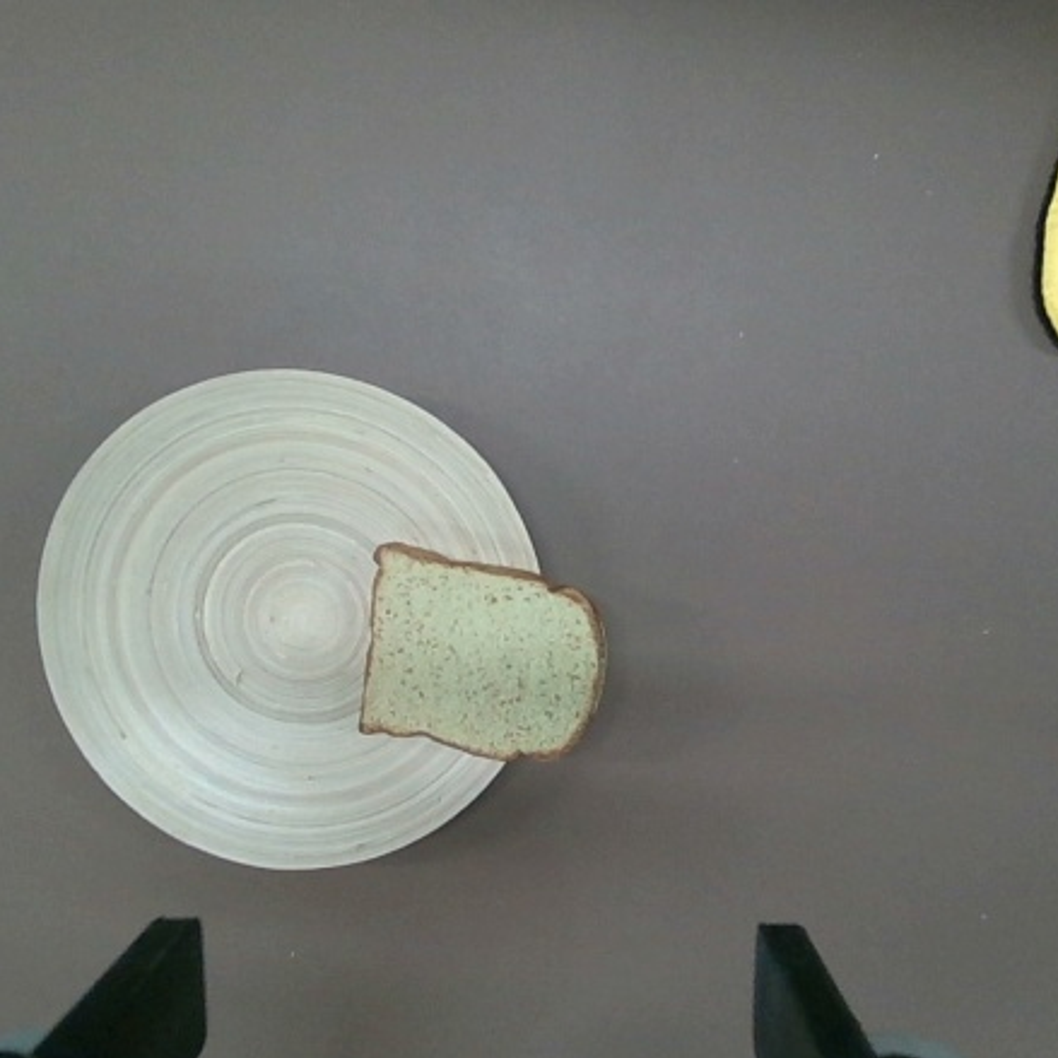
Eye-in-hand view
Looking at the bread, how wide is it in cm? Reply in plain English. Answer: 14.1 cm, roughly.
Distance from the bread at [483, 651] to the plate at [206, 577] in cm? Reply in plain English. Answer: Close to 18.0 cm.
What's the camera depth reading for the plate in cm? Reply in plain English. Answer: Around 57.1 cm.
